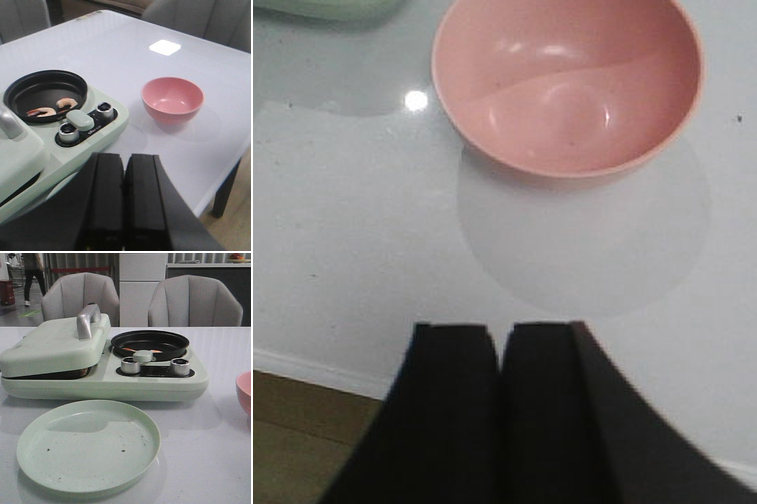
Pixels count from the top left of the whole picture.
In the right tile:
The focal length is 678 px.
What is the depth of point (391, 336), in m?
0.34
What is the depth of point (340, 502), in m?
0.07
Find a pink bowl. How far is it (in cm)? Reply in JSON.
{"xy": [568, 64], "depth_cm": 39.0}
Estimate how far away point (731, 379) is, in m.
0.33
